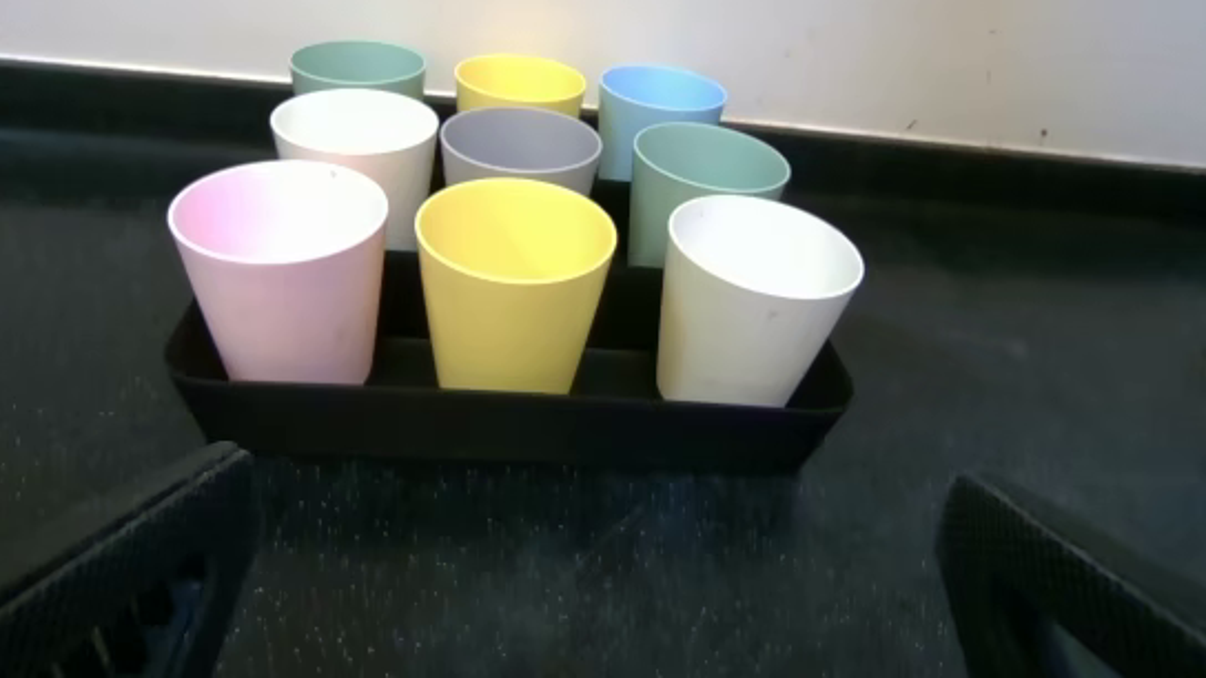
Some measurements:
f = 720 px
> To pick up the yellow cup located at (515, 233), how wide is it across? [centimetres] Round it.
7 centimetres
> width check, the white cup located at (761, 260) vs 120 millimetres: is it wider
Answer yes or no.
no
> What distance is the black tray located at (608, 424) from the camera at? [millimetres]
278 millimetres
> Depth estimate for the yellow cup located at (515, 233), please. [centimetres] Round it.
32 centimetres
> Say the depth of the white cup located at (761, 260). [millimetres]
319 millimetres
